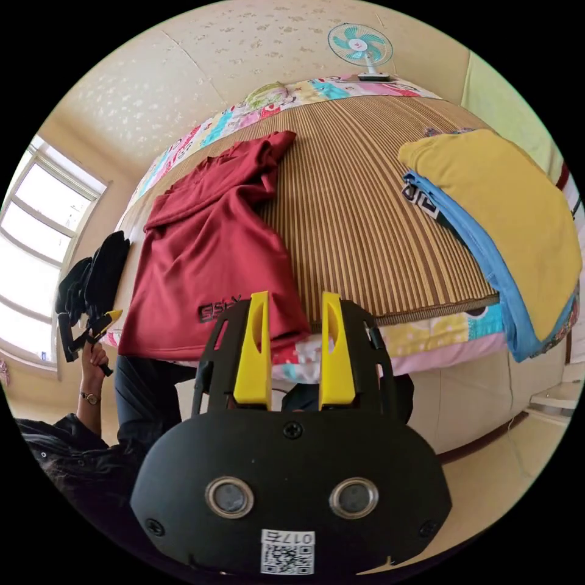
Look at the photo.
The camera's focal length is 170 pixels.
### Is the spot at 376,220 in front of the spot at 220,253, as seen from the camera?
Yes.

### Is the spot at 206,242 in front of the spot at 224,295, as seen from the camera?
No.

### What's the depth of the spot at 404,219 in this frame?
0.190 metres.

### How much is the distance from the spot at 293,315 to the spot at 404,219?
0.198 metres.

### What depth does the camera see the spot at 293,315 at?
0.177 metres.

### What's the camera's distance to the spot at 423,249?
0.172 metres.

